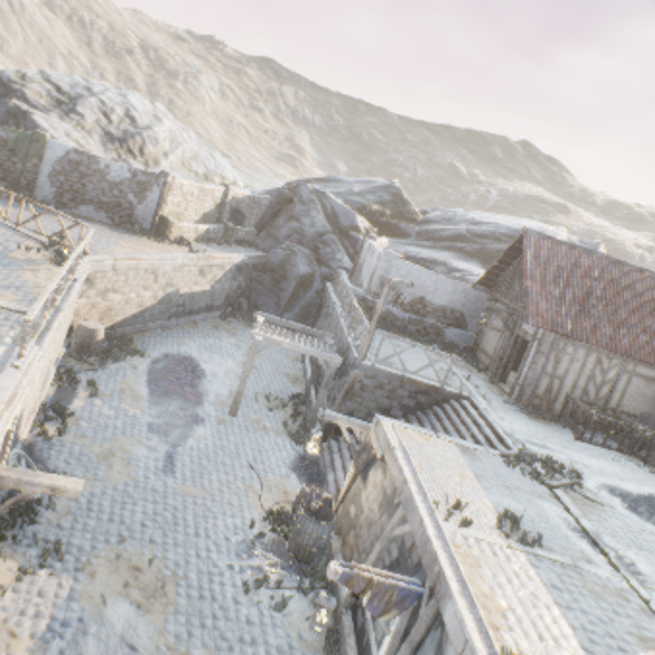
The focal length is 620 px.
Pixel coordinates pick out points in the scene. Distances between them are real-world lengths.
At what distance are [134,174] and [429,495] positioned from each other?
22.0 m

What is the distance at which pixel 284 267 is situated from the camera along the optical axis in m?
34.6

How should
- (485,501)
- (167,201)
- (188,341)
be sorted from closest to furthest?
(485,501), (188,341), (167,201)

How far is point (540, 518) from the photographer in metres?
14.2

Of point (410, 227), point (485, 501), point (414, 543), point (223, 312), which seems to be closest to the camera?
point (414, 543)

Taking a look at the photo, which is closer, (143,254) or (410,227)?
(143,254)

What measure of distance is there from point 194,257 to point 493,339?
13.6 m

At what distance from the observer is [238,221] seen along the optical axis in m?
37.1

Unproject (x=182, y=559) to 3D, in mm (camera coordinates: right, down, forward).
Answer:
(-3190, 4950, 13857)

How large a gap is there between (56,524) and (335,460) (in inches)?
359

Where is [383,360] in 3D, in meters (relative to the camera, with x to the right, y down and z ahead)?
(1.83, 0.99, 21.10)

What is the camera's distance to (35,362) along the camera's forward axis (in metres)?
12.6

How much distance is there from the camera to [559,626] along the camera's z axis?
10449 mm

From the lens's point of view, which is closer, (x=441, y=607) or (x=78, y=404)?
(x=441, y=607)

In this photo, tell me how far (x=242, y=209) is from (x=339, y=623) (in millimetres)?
27487

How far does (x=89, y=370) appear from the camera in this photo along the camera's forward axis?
21.0 m

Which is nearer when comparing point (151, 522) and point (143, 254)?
point (151, 522)

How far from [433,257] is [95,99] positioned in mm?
22821

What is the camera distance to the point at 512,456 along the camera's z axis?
17058 millimetres

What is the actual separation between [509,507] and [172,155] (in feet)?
103

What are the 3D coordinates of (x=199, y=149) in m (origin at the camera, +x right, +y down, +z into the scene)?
(-9.44, -13.20, 43.91)

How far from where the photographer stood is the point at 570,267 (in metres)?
23.5

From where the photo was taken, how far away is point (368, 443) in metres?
16.6
